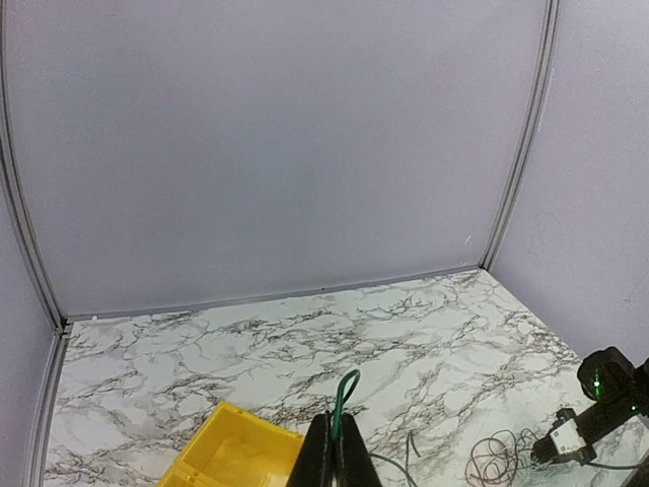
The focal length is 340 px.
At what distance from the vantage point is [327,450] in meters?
0.072

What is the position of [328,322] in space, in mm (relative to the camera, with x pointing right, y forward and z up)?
(-6, 718, -152)

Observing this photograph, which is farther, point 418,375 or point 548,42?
point 548,42

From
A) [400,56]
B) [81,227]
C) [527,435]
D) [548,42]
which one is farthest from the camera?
[548,42]

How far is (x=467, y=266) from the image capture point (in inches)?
38.85

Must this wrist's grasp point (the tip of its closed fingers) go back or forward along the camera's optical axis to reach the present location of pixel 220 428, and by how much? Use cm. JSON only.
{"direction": "forward", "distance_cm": 33.5}

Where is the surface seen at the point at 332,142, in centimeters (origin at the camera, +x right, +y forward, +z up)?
(0.2, 64.6, 21.0)

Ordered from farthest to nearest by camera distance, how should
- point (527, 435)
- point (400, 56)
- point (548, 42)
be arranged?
1. point (548, 42)
2. point (400, 56)
3. point (527, 435)

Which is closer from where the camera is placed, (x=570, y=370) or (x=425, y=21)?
(x=425, y=21)

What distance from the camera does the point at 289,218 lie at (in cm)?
70.1

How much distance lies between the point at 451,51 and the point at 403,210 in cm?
38.8

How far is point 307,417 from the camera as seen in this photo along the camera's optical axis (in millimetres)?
509

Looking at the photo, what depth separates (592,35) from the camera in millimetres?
555

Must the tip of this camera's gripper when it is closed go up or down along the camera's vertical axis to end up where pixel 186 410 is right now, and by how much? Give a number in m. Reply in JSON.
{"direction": "down", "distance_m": 0.207}

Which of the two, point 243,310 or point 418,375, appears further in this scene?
point 243,310

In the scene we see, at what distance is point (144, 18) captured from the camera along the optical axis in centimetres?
40.6

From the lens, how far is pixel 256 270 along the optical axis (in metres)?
0.733

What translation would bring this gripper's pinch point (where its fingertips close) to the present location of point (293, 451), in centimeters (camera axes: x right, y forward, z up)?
(-5.2, 32.3, -22.5)

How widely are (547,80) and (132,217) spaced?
104.5cm

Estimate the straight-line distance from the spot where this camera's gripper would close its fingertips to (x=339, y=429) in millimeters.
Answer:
14

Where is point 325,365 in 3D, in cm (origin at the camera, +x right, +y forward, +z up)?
(-1.1, 60.9, -21.3)

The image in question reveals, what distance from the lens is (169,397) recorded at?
498 millimetres

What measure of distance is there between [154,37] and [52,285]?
0.538 m

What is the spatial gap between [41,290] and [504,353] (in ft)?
3.328

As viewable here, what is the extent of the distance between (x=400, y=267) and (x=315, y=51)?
571mm

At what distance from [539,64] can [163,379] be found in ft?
3.726

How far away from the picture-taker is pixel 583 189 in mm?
683
